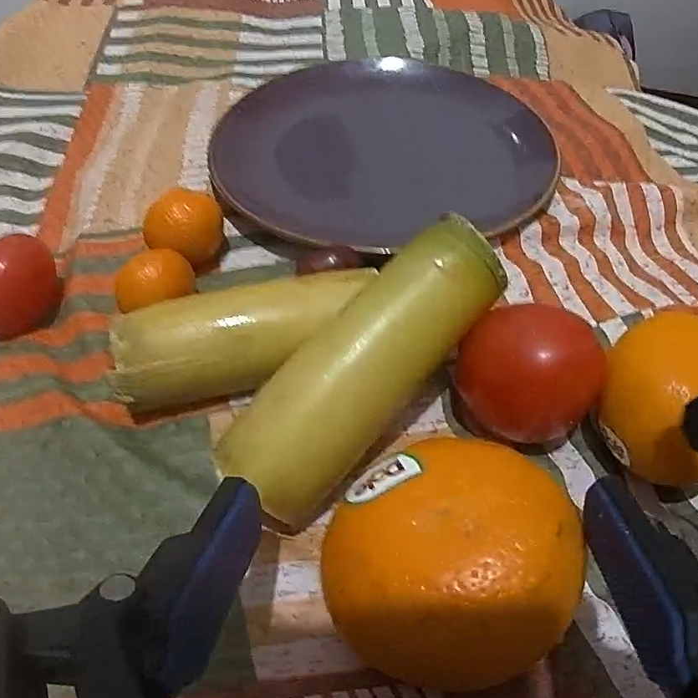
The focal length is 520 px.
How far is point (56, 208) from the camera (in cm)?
23.4
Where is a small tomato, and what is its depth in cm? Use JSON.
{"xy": [13, 285], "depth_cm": 16.6}
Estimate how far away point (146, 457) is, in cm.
15.2
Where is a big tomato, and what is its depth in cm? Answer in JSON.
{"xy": [530, 371], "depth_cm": 15.7}
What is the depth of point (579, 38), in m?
0.475
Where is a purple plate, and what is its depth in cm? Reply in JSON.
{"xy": [385, 150], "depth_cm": 27.9}
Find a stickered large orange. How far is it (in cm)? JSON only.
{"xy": [455, 563], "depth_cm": 10.0}
